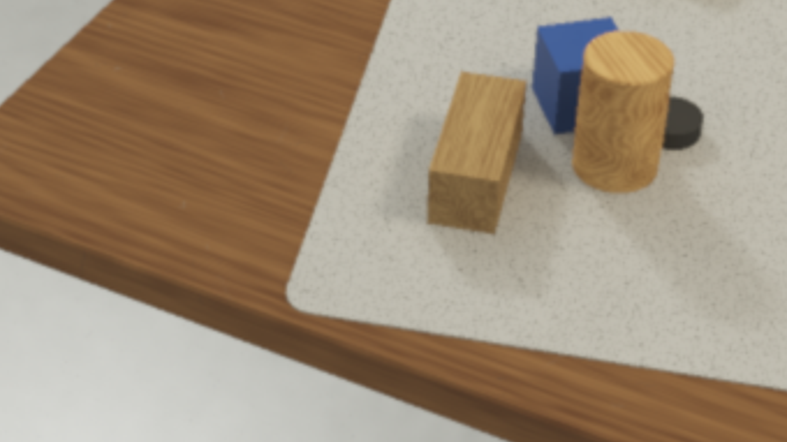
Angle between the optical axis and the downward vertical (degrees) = 48
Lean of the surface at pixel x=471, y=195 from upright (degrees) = 0
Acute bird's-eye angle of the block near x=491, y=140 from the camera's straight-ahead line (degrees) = 12
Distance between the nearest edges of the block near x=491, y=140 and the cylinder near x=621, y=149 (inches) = 1.3
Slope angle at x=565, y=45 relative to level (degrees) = 0
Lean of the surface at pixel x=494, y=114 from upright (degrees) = 90
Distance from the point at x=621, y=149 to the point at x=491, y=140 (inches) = 2.8
